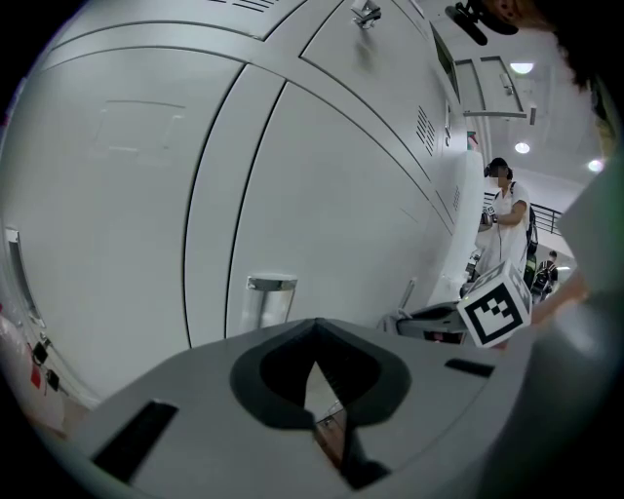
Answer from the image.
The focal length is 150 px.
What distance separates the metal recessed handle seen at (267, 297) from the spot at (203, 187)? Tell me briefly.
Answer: About 3.5 inches apart.
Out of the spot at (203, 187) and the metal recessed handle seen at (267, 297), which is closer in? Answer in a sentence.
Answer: It looks like the spot at (203, 187) is nearer.
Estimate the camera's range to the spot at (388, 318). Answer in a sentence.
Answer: It's 9.0 inches away.
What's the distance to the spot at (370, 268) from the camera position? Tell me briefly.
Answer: About 6.7 inches.
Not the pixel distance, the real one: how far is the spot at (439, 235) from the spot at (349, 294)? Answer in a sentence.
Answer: They're about 11.9 inches apart.
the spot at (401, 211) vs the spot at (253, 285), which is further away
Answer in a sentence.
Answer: My answer is the spot at (401, 211).
